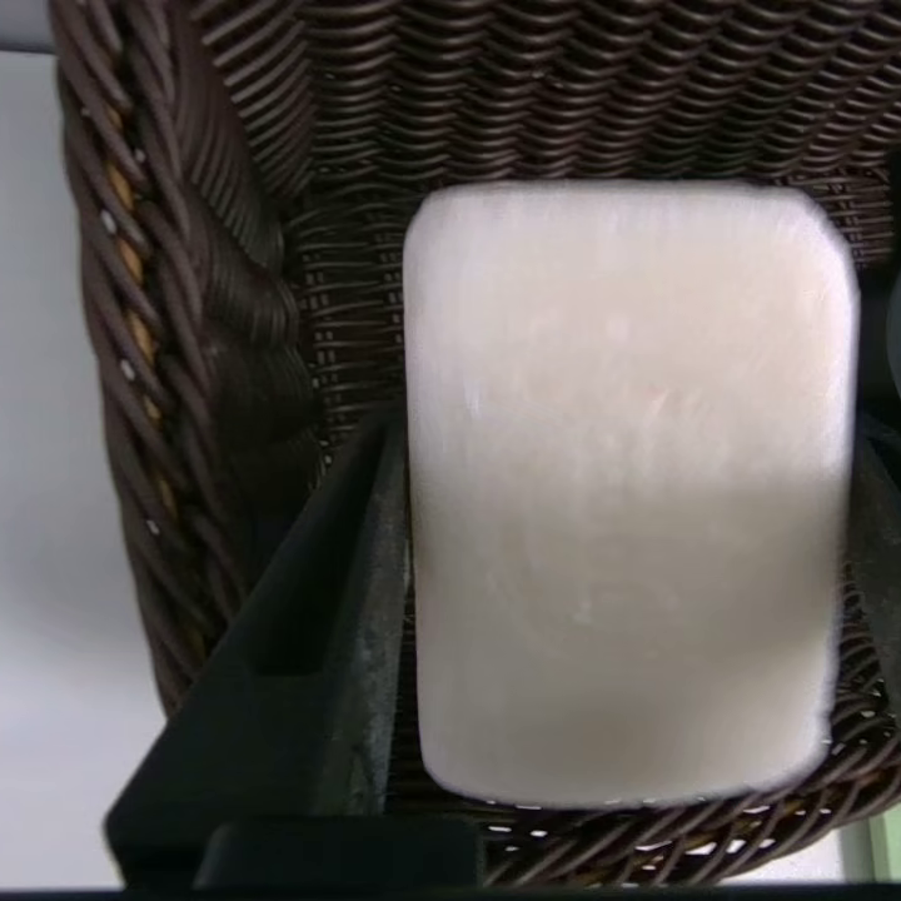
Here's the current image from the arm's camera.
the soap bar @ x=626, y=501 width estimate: 7.9 centimetres.
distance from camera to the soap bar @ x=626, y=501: 14.1 centimetres.
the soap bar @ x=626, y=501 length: 11.2 centimetres.
